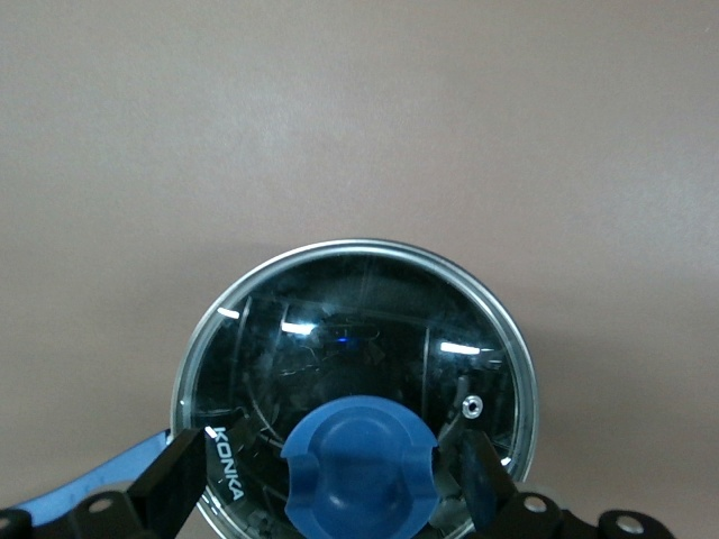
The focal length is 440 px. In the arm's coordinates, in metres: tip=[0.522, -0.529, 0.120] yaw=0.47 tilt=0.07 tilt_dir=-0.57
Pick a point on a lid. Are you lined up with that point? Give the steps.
Lid: at (340, 319)
Spot straight below the gripper: (335, 438)
Error right in the picture ~ 0.003 m
Error up in the picture ~ 0.037 m
Picture right, in the arm's axes = (cos(yaw), sin(yaw)) = (cos(0.47), sin(0.47)) = (0.892, 0.453)
Picture up, in the arm's axes = (-sin(yaw), cos(yaw)) = (-0.453, 0.892)
Move = error right * picture right + error up * picture up = 0.003 * (0.892, 0.453) + 0.037 * (-0.453, 0.892) = (-0.014, 0.034) m
Goal = tip + move = (0.522, -0.529) + (-0.014, 0.034) = (0.508, -0.495) m
Length of the move = sqrt((-0.014)**2 + 0.034**2) = 0.037 m
Lined up (within 0.02 m)? 0.037 >= 0.02, so no
